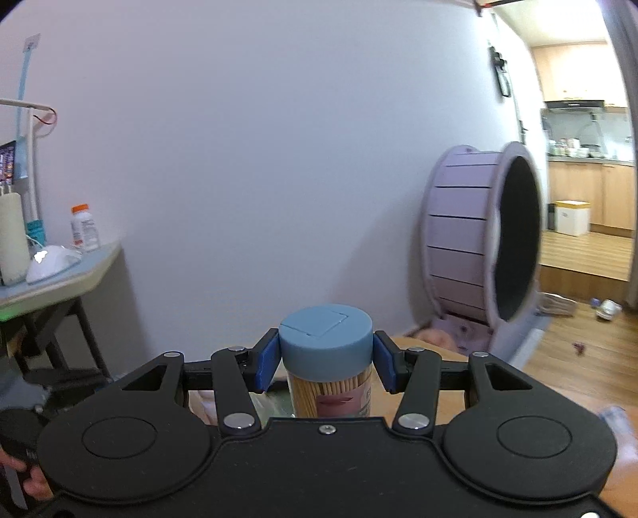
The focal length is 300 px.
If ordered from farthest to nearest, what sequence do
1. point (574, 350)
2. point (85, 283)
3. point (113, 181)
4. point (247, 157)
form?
1. point (574, 350)
2. point (247, 157)
3. point (113, 181)
4. point (85, 283)

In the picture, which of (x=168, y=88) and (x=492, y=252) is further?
(x=492, y=252)

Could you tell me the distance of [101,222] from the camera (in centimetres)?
58.9

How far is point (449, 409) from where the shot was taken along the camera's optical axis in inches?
11.58

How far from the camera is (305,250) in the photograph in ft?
3.09

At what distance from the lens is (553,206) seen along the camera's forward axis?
2354 mm

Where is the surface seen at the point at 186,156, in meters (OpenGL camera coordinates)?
(-0.373, 0.287, -0.690)

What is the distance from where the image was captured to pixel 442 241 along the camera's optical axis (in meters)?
1.00

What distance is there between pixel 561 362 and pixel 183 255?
147.6cm

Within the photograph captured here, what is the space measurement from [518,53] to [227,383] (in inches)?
132.23

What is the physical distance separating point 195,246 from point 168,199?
14.7 centimetres

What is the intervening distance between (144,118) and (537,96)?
3.49 meters

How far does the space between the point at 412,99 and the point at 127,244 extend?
46.95 inches

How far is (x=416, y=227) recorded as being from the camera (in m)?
1.23

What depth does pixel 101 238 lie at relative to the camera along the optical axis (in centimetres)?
59.8

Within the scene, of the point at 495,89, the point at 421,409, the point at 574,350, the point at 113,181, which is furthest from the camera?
the point at 495,89

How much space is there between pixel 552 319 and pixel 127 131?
1968 millimetres

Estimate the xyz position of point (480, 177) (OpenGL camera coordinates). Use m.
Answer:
(0.528, 0.300, -0.898)

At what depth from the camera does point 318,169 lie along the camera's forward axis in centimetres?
92.0

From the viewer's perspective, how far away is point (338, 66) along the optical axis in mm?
884

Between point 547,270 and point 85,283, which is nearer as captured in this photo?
point 85,283

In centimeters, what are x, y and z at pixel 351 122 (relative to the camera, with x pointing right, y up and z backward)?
(8.4, 49.7, -95.5)

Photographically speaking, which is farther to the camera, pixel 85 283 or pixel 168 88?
pixel 168 88
